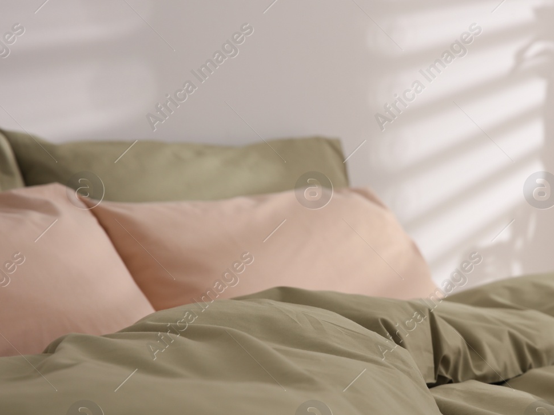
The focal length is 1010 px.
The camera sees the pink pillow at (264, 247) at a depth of 6 ft.
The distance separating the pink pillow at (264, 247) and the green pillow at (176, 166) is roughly 1 ft.
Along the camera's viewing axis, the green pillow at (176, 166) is 6 ft out.
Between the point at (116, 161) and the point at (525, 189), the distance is 4 ft.
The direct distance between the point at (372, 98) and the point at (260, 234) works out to 2 ft.
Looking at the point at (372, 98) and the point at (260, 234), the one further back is the point at (372, 98).
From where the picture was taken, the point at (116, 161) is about 6 ft away.
